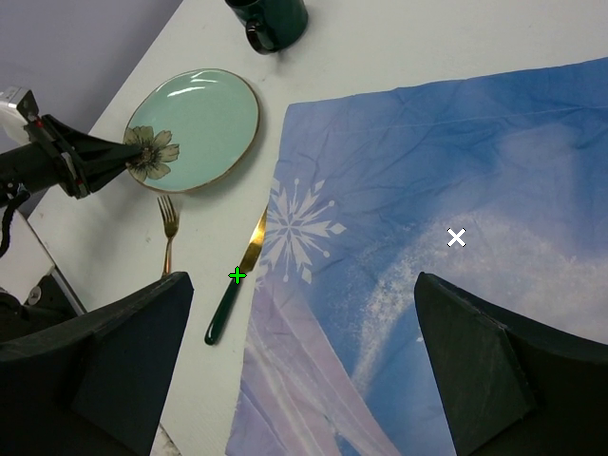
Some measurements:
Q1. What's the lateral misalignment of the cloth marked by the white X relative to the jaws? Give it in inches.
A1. Right: 5.6 in.

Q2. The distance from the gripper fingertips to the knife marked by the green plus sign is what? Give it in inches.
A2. 11.6 in.

